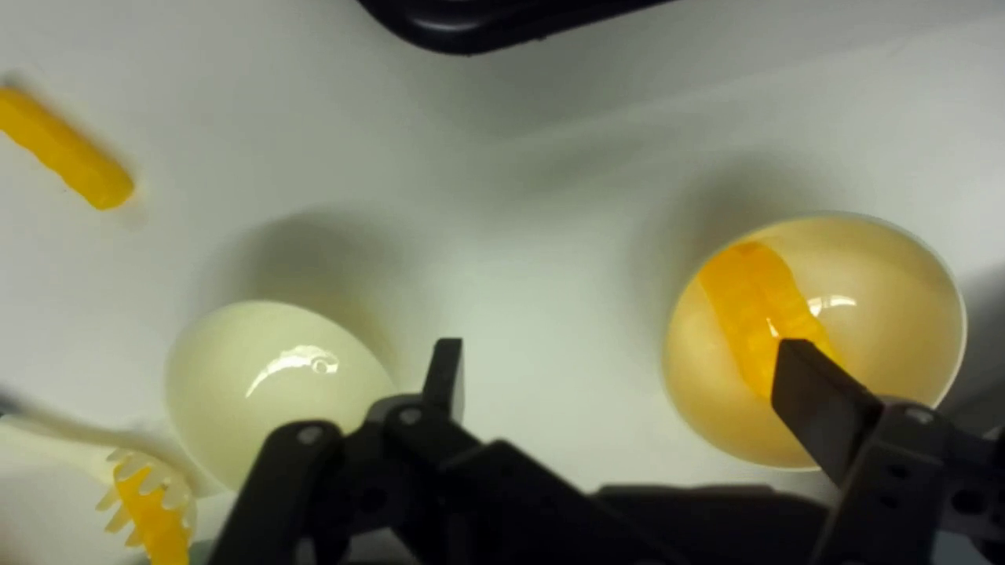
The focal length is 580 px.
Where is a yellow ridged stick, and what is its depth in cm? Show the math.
Pixel: (66, 150)
Opposite edges: (44, 165), (76, 127)
Size in the image = √((76 - 44)² + (165 - 127)²) = 50 px
Real size ≈ 1.7 cm
Distance from the camera = focal length × real size / size in the image = 580 × 1.7 / 50 = 19.7 cm
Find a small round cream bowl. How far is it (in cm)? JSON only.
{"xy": [887, 315], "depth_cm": 17.8}
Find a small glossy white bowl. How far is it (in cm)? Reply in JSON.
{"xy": [266, 369], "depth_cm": 22.3}
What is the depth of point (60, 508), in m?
0.270
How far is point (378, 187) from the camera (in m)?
0.198
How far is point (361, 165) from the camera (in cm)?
19.6
